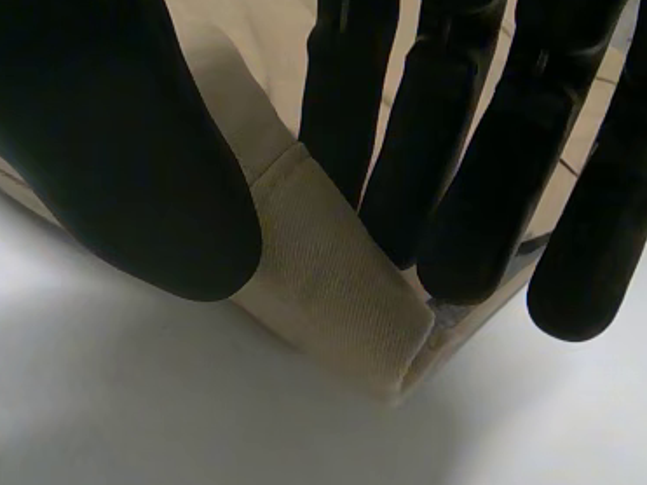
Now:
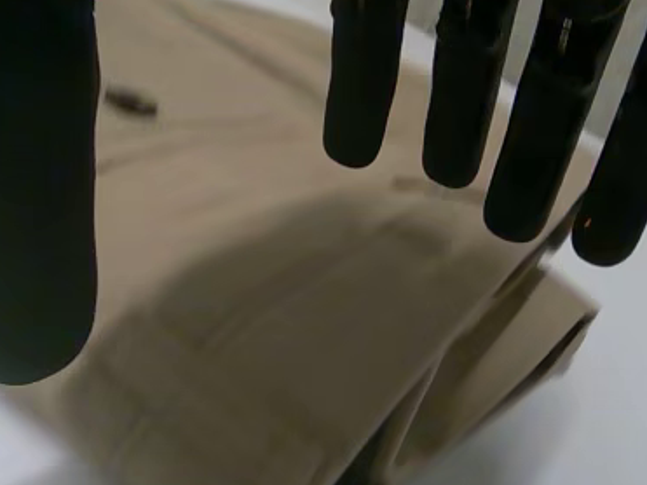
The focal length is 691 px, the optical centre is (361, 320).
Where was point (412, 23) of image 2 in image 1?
out of view
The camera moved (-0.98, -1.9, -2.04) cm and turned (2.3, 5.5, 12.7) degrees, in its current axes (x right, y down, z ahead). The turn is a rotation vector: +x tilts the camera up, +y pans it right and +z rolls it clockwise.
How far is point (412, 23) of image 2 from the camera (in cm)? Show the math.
Match in image 1: out of view, so can't triangulate
Depth ≈ 67.4 cm
